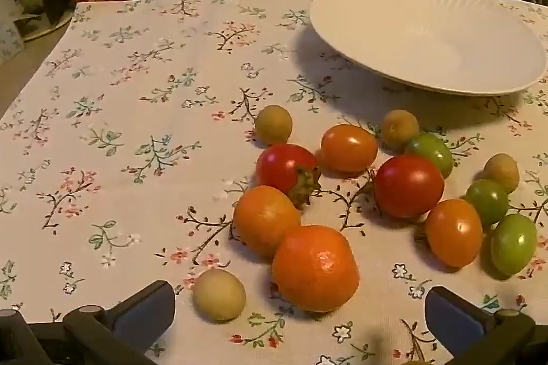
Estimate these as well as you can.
Of the large orange @ 312,270 and the pale round fruit @ 219,298, which is smaller once you account for perspective? Answer: pale round fruit
Find the green tomato @ 514,237 in the image. Is the pale round fruit @ 219,298 to the right or left of it? Answer: left
Right or left: which way would the white plate @ 417,31 need to move to be horizontally centred in the frame? Answer: left
